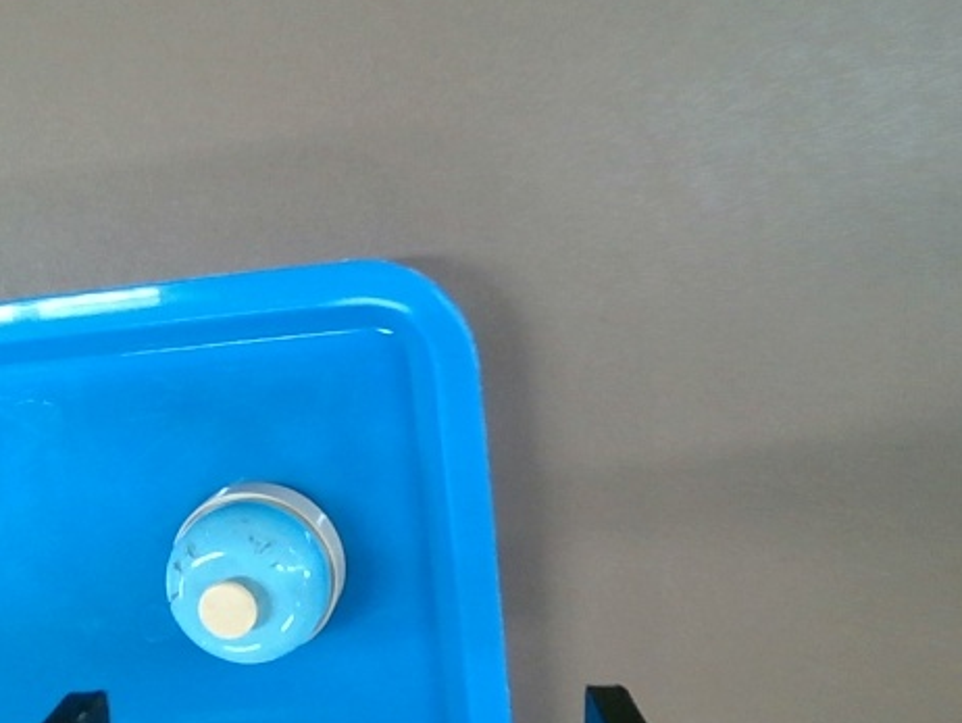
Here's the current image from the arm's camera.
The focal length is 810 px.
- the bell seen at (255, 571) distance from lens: 27.0 centimeters
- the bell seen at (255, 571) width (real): 6.3 centimeters
